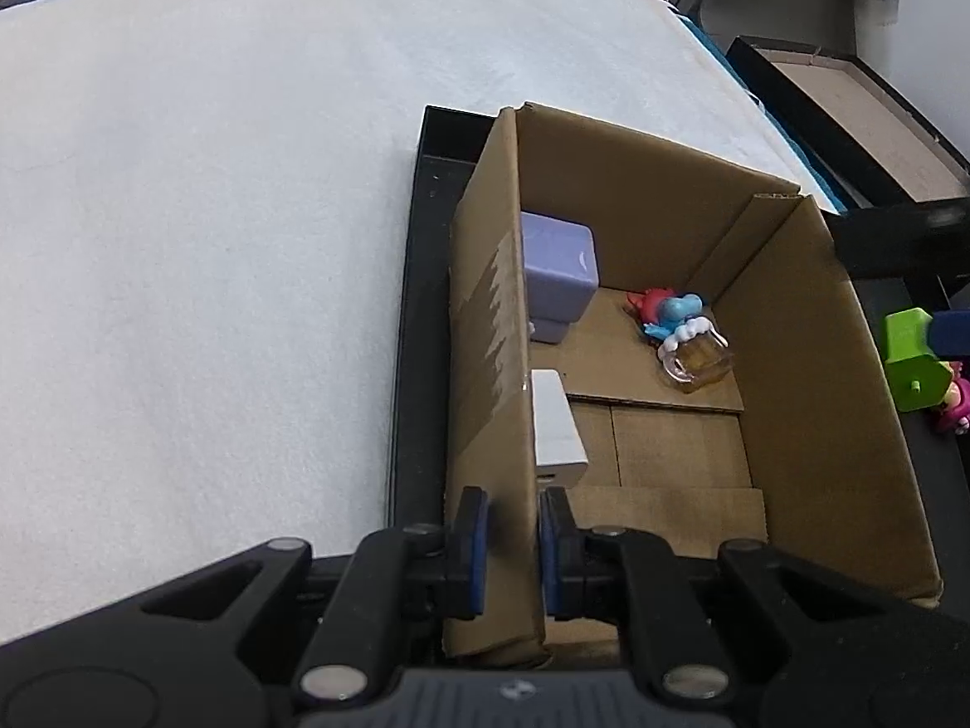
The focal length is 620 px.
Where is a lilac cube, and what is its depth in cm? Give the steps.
Pixel: (558, 276)
Edge pixels: (555, 218), (567, 330)
Size in pixels = sqrt((567 - 555)^2 + (330 - 218)^2) = 113 px
Real size: about 5.0 cm
Depth = focal length * real size / size in pixels = 620 * 5.0 / 113 = 27.4 cm
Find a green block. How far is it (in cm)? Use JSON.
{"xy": [913, 361], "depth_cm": 34.2}
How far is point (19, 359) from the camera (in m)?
0.206
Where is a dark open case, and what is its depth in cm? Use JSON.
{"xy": [855, 100], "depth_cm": 74.2}
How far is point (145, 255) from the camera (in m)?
0.253
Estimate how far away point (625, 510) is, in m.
0.253
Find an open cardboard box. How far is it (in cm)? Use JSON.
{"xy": [813, 382], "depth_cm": 25.6}
